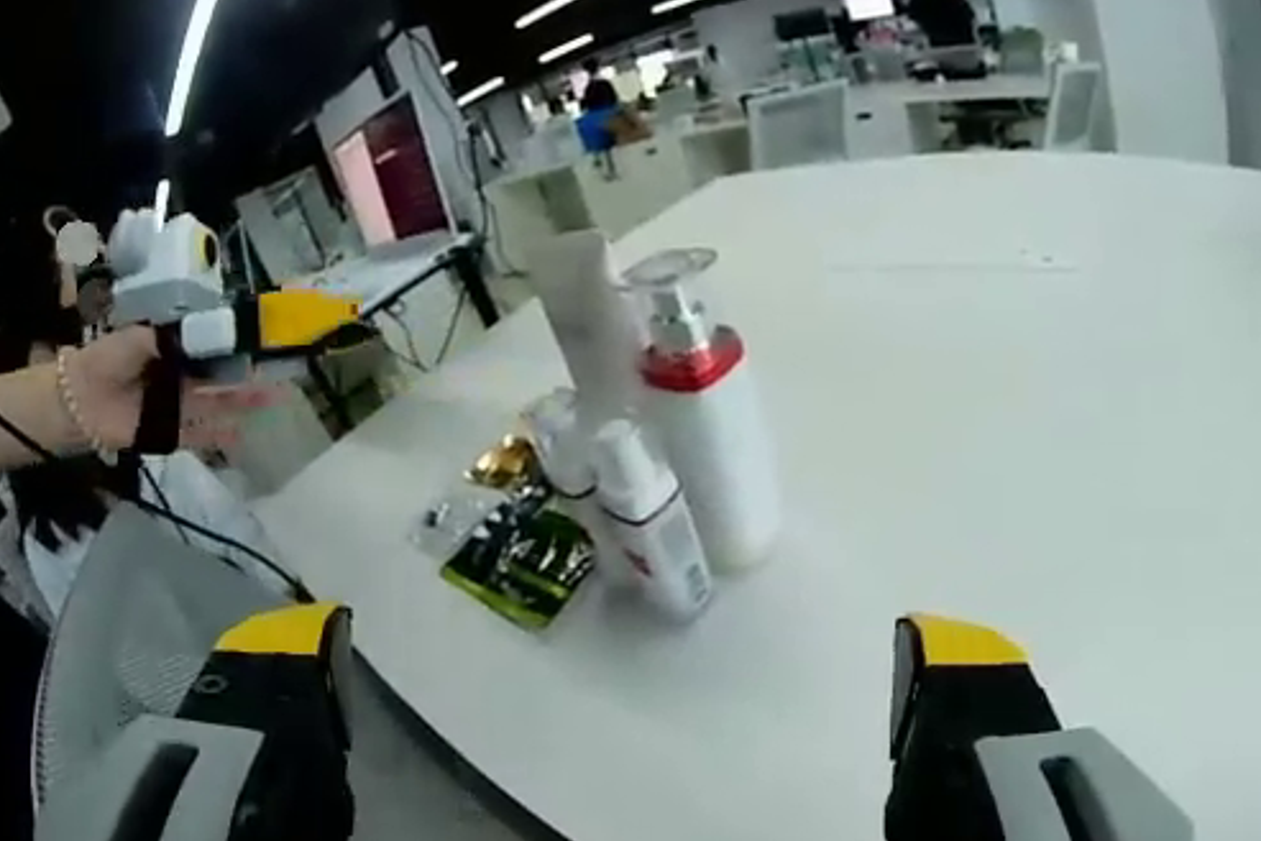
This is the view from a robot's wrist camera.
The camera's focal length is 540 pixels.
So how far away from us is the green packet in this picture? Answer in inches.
It's 12.7 inches away.
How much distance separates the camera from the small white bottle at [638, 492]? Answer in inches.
Depth: 8.4 inches.
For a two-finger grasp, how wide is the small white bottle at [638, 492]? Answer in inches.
Maybe 1.4 inches.
